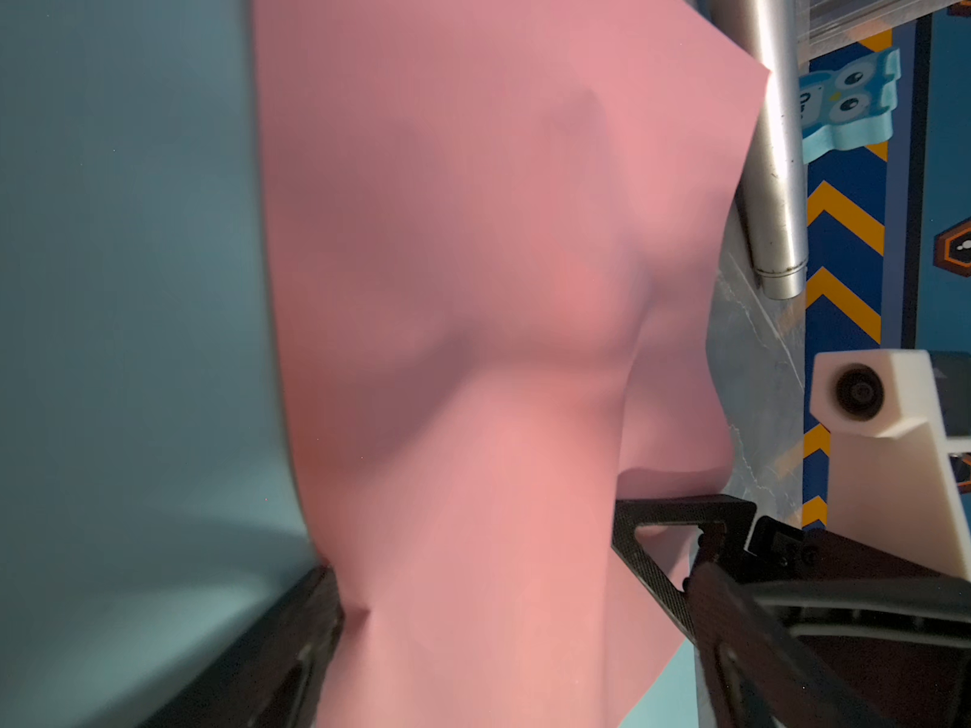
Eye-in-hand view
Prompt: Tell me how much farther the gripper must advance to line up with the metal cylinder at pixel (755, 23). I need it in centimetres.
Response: 17.3 cm

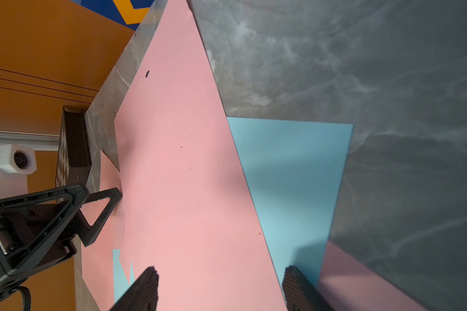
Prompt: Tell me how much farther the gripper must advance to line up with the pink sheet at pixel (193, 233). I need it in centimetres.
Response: 5.5 cm

